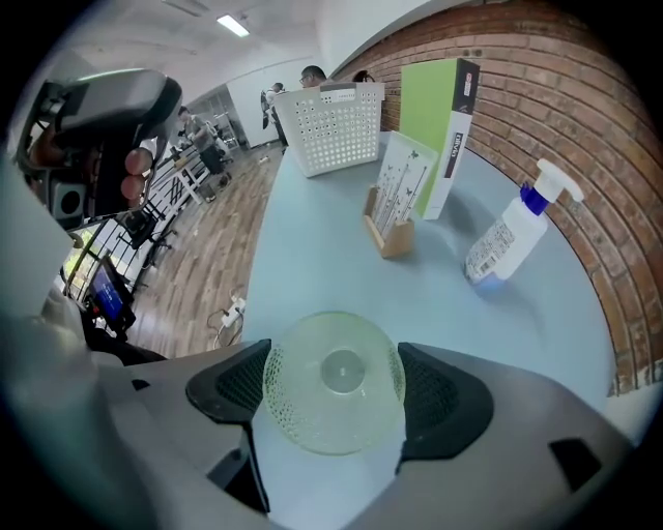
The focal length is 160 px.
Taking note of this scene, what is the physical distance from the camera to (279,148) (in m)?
3.182

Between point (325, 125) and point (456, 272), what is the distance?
0.397m

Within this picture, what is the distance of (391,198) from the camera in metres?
0.188

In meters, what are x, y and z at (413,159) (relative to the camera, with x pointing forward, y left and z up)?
(0.134, -0.085, 0.113)

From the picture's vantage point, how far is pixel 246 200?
75.81 inches

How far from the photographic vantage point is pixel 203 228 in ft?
5.677

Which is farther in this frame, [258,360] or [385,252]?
[385,252]

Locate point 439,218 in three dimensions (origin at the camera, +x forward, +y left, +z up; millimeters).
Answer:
(248, -197, 90)

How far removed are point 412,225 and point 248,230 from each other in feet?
5.673

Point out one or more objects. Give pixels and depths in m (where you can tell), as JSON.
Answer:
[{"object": "wooden card holder", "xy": [398, 240], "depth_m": 0.187}, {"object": "spray bottle", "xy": [509, 236]}, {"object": "green box", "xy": [448, 124]}]

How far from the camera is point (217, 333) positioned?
3.093 feet

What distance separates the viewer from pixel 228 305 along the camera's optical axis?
1059mm

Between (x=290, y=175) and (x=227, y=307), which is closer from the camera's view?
(x=290, y=175)

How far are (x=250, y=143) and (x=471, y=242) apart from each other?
5507 millimetres

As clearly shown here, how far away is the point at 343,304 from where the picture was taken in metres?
0.193

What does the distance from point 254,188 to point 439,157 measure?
257.4cm

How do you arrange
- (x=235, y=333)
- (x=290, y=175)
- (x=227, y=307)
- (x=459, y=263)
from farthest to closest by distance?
(x=227, y=307) > (x=235, y=333) > (x=290, y=175) > (x=459, y=263)

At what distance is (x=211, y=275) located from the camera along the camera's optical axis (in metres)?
1.252
